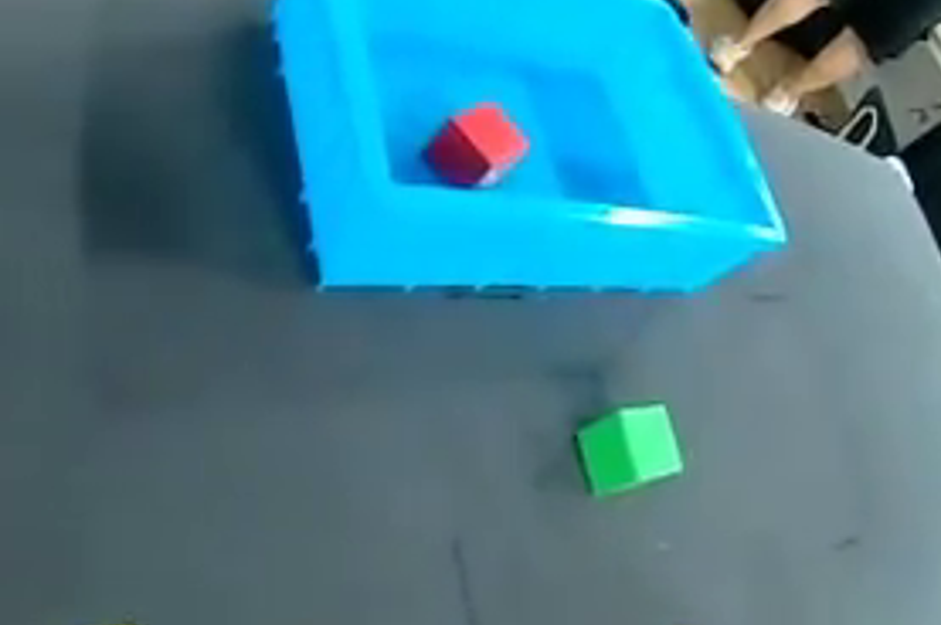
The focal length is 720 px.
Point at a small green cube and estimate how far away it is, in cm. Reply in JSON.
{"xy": [626, 450], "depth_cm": 27.6}
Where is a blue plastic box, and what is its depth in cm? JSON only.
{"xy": [409, 18], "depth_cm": 32.9}
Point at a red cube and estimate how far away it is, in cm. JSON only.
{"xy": [477, 147], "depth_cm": 29.3}
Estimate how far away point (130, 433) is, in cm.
22.6
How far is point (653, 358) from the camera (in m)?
0.34
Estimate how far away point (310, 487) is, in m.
0.24
